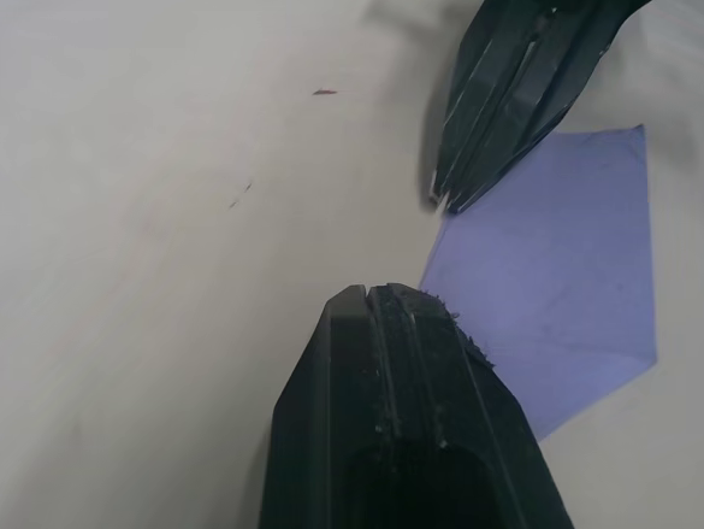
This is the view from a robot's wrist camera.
Operator: Checking: how far is the point at 84,293 from my camera right now in centimetres?
Robot: 9.6cm
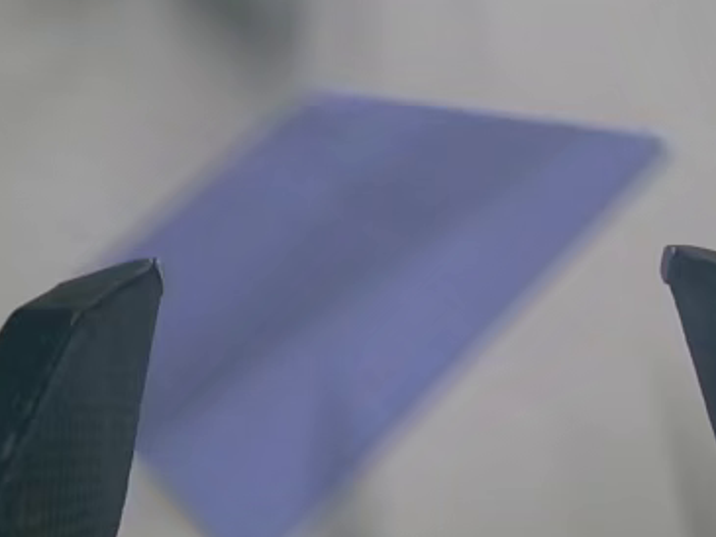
Operator: Checking: how far is the point at 142,214 from my camera right now in centimetres?
Robot: 20.9cm
